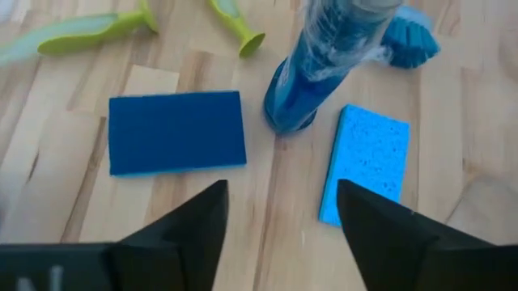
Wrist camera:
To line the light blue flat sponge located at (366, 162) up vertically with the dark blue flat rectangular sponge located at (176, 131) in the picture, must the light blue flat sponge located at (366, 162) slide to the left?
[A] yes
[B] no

[A] yes

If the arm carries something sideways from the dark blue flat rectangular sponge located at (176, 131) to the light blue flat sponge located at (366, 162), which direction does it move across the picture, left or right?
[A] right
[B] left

[A] right

